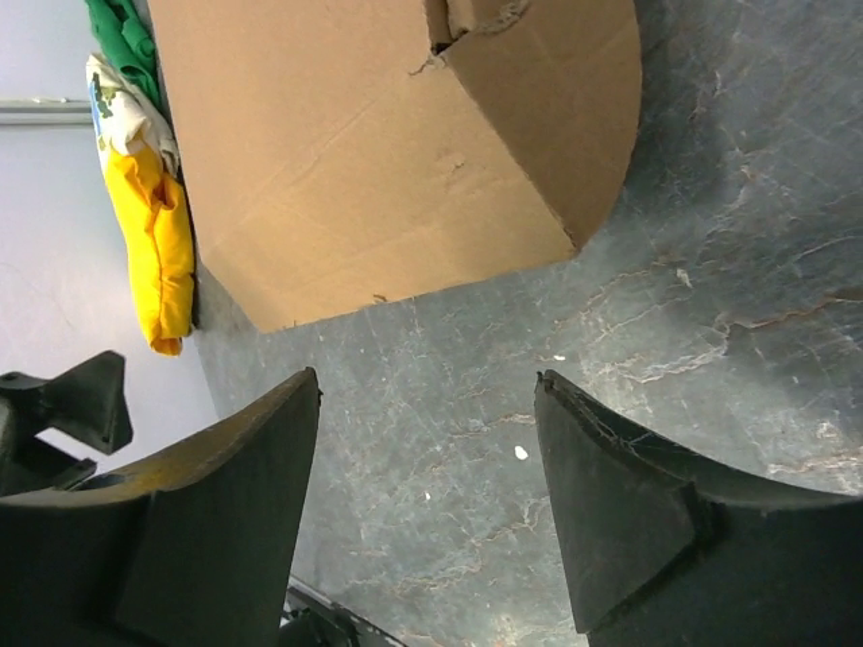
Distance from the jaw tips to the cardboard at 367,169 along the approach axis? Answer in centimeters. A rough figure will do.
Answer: ~6 cm
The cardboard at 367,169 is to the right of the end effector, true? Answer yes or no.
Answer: no
